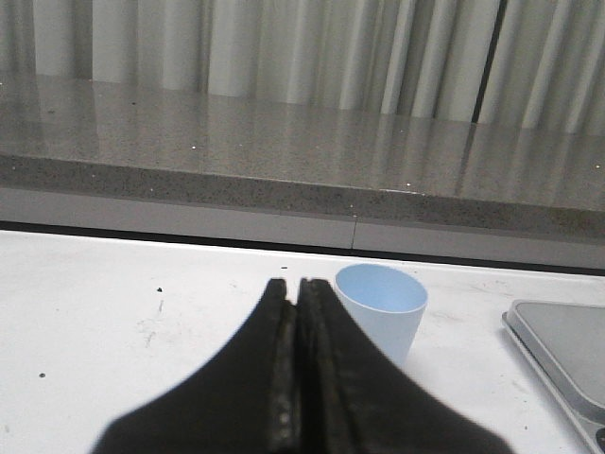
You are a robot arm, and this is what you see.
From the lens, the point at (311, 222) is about 60 centimetres away.
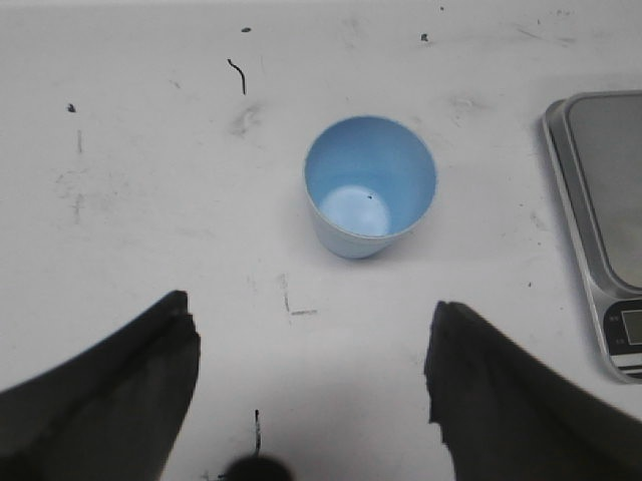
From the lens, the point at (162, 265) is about 33 centimetres away.
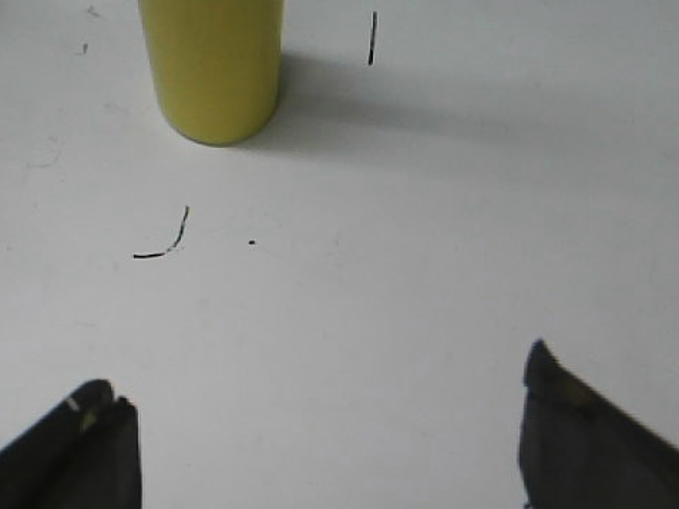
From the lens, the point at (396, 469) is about 31 centimetres away.
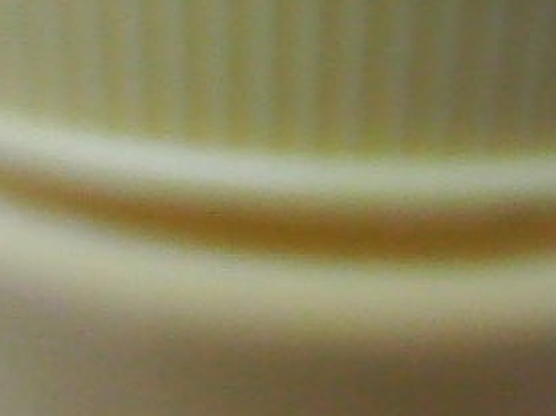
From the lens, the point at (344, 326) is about 8 centimetres away.
